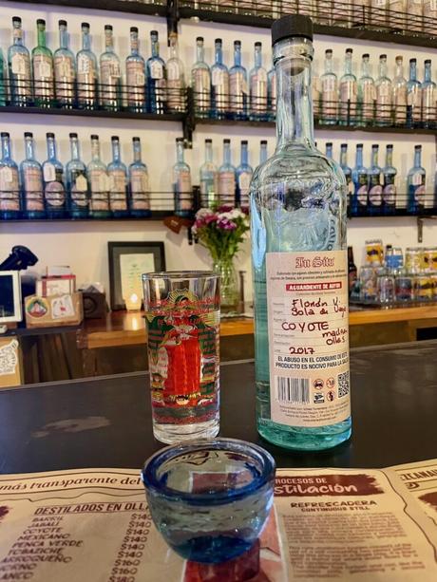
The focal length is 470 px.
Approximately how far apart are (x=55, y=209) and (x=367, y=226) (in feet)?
4.62

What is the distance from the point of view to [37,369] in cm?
144

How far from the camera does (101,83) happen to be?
1.74 m

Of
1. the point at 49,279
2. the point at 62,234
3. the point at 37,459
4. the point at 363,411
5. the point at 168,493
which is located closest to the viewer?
the point at 168,493

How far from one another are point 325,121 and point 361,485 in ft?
6.35

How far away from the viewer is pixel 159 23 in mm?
1876

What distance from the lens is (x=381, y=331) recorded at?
5.45 feet

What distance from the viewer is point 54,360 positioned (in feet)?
4.73

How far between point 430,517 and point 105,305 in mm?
1556

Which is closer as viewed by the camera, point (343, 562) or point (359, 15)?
point (343, 562)

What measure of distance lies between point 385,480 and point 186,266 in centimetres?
169

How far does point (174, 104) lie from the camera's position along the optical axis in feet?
5.96

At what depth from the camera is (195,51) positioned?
1930mm

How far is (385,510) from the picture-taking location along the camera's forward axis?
0.29m

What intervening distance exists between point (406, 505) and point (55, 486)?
0.24 m

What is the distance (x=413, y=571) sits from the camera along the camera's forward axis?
0.23m

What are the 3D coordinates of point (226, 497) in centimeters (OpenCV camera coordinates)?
(0, 10, 23)

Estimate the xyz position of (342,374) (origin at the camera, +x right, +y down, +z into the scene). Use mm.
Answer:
(103, 70, 392)

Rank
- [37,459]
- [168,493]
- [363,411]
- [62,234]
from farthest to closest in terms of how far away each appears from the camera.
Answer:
[62,234] → [363,411] → [37,459] → [168,493]

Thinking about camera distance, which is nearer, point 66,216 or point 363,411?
point 363,411

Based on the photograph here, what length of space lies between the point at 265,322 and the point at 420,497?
0.17m

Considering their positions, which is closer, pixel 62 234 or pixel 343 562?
pixel 343 562

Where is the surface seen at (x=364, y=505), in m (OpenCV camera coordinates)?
(0.09, 0.13, 0.30)
